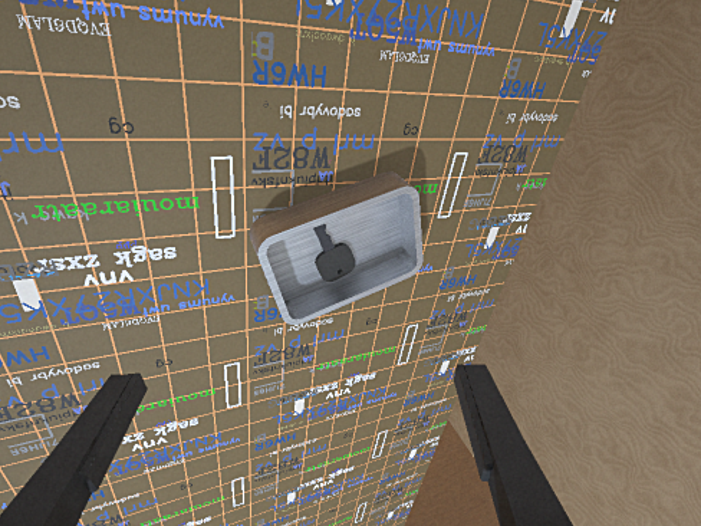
Which is closer to the camera if you compare the spot at pixel (230,12) and the key at pixel (332,256)?
The spot at pixel (230,12).
Which is closer to the camera if you compare the spot at pixel (379,217) and the spot at pixel (530,183)?
The spot at pixel (379,217).
Which is closer to the camera if you compare the spot at pixel (119,107) and the spot at pixel (542,122)?
The spot at pixel (119,107).
What's the camera's distance to the tray at pixel (367,234)? Roughly is fine.
275 millimetres.
